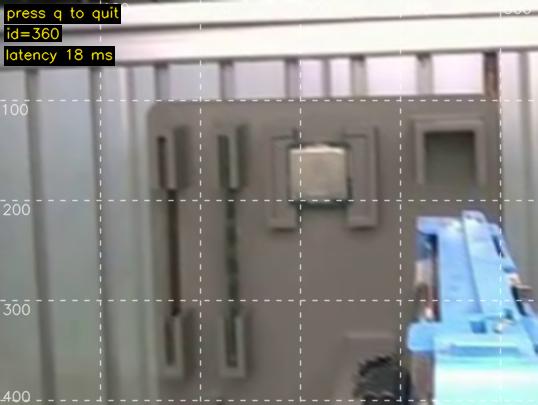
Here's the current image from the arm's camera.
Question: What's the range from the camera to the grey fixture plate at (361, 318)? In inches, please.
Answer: 19.9 inches.

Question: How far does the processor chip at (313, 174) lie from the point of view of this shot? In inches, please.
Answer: 19.1 inches.

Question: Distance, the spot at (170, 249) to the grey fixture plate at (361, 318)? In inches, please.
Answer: 4.7 inches.

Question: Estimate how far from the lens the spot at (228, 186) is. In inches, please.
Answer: 19.0 inches.

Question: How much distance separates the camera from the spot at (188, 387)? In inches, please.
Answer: 20.8 inches.

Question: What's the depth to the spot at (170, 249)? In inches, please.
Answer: 20.0 inches.

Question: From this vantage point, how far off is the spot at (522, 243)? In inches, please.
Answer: 18.9 inches.

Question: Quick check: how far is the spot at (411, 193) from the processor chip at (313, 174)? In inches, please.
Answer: 2.3 inches.

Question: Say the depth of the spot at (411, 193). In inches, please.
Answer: 19.2 inches.

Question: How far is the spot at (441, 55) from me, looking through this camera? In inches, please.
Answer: 18.9 inches.

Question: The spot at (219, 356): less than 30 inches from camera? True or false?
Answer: True.

